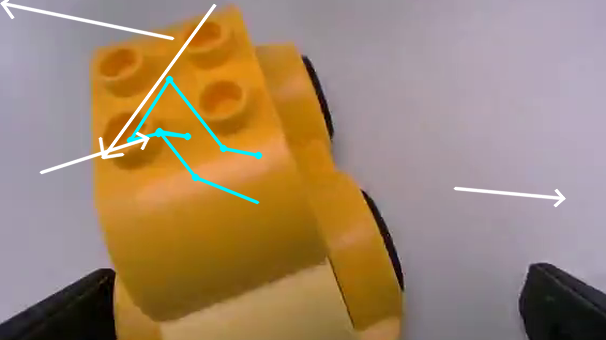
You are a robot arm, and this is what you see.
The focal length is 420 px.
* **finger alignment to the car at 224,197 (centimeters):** left 1.7, up 3.4
